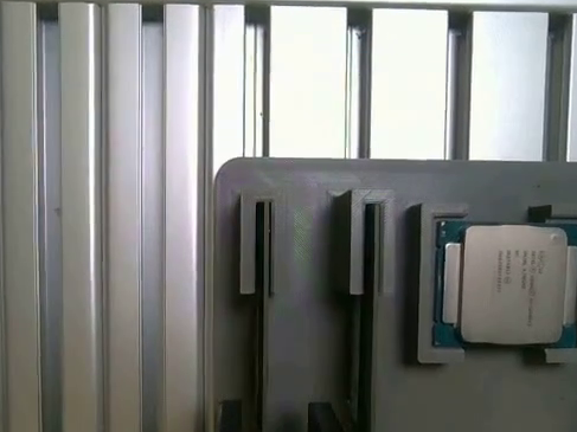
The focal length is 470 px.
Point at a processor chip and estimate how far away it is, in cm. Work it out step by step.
Position in the image: (514, 263)
Edge pixels: (510, 343), (516, 225)
Span in the image = √((516 − 510)² + (343 − 225)²) = 118 px
Physical span ≈ 4.2 cm
Distance = focal length × physical span ÷ span in the image = 470 × 4.2 ÷ 118 = 16.7 cm
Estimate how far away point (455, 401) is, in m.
0.179
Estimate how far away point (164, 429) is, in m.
0.186
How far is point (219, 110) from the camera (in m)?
0.182
